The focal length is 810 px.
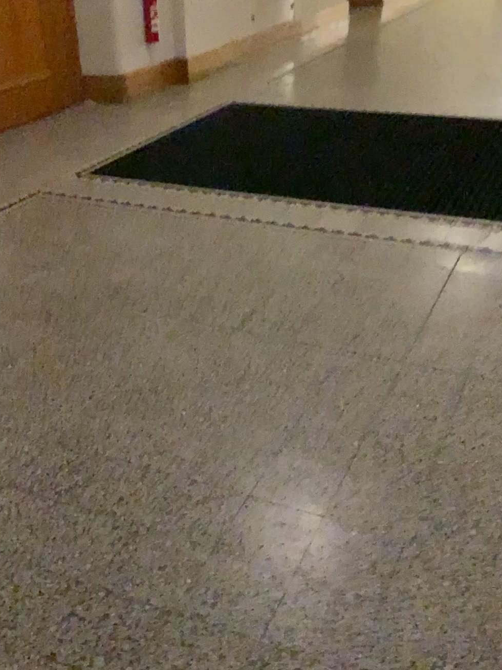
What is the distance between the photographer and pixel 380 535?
194 cm

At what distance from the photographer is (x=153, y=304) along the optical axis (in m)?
3.02

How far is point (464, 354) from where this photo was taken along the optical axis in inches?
105

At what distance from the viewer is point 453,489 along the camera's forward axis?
207 cm

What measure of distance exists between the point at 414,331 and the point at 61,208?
78.9 inches

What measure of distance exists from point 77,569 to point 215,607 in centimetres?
33

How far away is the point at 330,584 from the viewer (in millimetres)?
1803

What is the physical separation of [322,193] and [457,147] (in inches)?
43.4

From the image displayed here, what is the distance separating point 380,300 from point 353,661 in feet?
5.26

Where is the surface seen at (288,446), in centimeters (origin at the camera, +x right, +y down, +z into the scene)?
(10, 30, 225)

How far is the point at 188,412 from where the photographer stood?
2408 mm

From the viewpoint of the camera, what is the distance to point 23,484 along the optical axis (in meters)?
2.11

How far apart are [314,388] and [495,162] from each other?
2533 millimetres

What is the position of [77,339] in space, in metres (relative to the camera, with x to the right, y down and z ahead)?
(-0.60, 0.01, 2.80)

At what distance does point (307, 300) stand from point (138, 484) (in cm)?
116

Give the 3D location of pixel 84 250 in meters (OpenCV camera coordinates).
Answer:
(-0.72, -0.36, 3.50)

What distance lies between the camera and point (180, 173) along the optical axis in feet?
14.4

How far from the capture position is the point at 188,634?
1.69 m
